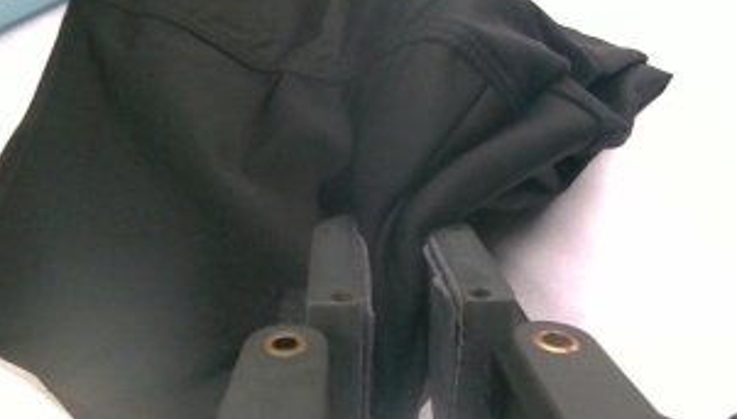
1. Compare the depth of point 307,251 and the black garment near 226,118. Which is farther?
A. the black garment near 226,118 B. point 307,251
A
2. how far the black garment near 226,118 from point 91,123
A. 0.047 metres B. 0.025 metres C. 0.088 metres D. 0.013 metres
A
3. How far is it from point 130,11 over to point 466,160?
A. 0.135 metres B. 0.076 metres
A
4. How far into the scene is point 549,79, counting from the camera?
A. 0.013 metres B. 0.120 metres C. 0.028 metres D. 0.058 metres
B
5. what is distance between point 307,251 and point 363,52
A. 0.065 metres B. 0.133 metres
A
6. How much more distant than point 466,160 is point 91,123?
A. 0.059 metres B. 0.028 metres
A
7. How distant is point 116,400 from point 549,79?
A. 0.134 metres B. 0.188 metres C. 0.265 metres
A
